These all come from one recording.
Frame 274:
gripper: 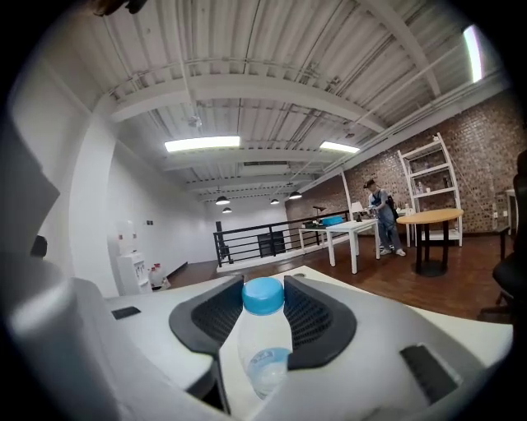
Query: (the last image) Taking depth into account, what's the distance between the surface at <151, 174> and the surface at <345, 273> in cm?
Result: roughly 448 centimetres
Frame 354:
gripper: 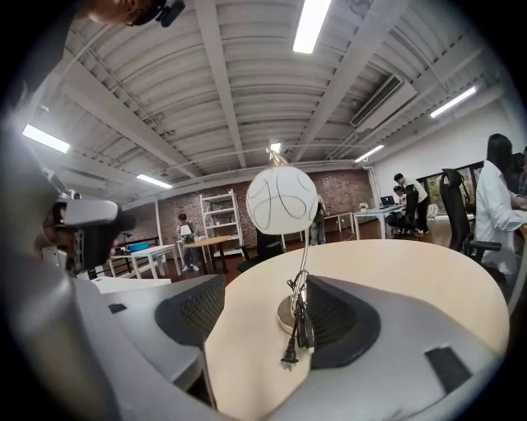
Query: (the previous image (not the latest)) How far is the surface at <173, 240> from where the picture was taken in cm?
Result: roughly 293 centimetres
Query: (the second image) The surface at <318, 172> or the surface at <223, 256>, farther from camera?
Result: the surface at <318, 172>
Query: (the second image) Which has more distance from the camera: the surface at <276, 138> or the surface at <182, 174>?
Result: the surface at <182, 174>
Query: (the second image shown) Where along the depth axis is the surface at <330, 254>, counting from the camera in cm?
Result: roughly 67 centimetres
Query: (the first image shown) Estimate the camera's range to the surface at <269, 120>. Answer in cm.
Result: roughly 217 centimetres
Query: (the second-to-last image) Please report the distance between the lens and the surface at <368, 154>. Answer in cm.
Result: roughly 293 centimetres
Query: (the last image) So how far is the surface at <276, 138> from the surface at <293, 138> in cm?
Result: roughly 53 centimetres
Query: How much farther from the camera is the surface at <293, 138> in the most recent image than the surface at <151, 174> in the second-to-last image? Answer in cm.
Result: 87 centimetres
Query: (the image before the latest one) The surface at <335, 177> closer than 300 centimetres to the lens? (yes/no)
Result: no
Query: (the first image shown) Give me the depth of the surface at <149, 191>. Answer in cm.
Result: roughly 217 centimetres
